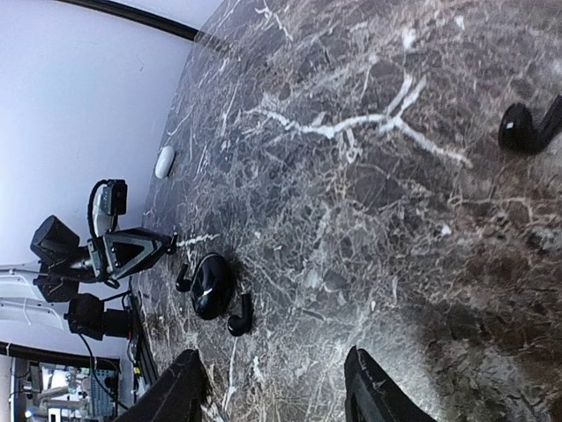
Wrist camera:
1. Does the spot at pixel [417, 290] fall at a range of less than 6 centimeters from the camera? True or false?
False
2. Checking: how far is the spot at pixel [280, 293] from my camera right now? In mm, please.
Roughly 179 millimeters from the viewpoint.
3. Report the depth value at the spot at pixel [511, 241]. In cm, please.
7.9 centimeters from the camera.
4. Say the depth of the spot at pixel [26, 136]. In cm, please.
57.4 centimeters or so.
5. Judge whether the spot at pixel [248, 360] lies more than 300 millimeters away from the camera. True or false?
False
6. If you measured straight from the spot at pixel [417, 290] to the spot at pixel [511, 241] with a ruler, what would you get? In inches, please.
Around 1.6 inches.
